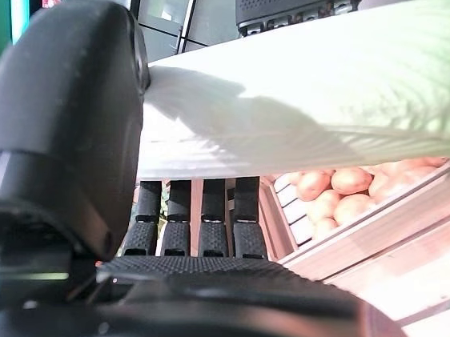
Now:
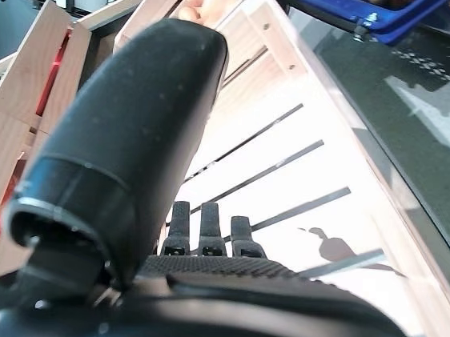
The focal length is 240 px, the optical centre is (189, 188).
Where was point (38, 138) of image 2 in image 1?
hidden
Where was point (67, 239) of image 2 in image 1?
on the gripper
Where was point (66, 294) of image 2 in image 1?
on the gripper
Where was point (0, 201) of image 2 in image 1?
out of view
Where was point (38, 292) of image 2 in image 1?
on the gripper
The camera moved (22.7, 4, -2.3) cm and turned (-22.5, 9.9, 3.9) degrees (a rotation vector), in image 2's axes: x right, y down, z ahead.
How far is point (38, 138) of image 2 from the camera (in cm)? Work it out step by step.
Same point in image 1: hidden, so can't triangulate
Depth by eye: about 42.2 cm
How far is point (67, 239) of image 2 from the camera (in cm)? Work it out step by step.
Same point in image 1: it moves with the camera, so can't triangulate
Depth by eye: about 5.5 cm
